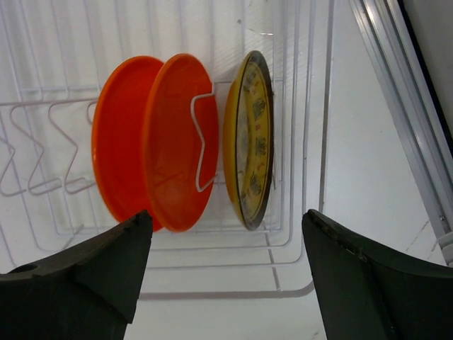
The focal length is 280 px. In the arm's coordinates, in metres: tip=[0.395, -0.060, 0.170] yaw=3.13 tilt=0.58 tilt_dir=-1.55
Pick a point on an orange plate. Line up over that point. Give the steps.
Orange plate: pixel (172, 149)
Spot straight below the gripper: (227, 189)
Offset right in the image ≈ -0.043 m
Offset up in the image ≈ 0.023 m
Image right, in the arm's axes = (cos(yaw), sin(yaw)) = (cos(3.13), sin(3.13)) = (-1.000, 0.012)
Image up, in the arm's axes = (-sin(yaw), cos(yaw)) = (-0.012, -1.000)
Move = offset right × image right + offset up × image up = -0.043 × (-1.000, 0.012) + 0.023 × (-0.012, -1.000) = (0.043, -0.024) m
Target = tip + move = (0.395, -0.060) + (0.043, -0.024) = (0.438, -0.084) m
Distance to move = √(0.043² + (-0.024)²) = 0.049 m
Lined up before moving (within 0.02 m)? 0.049 ≥ 0.02, so no
